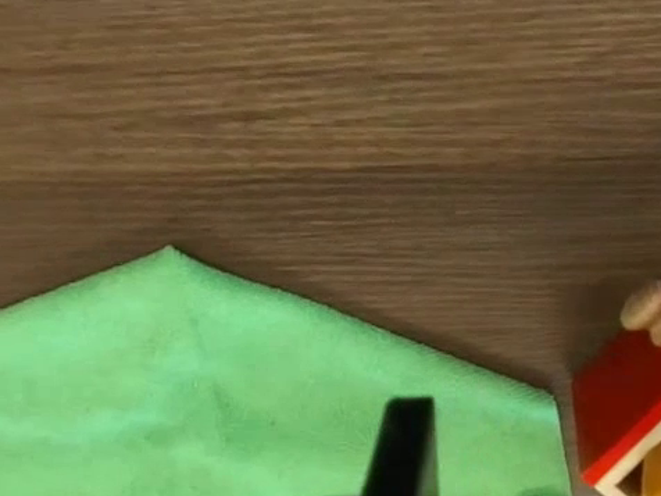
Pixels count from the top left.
Are the camera and the surface at <390, 14> separated by more than 0.7 m? Answer: no
At what distance from the camera does the surface at <331, 293> appear? In meters, please. Roughly is fine. Answer: approximately 0.46 m
does the camera sit more than 0.27 m from the surface at <111, 184> Answer: yes
What's the camera's distance to the surface at <564, 206>? In meters, please. Roughly is fine. Answer: approximately 0.43 m
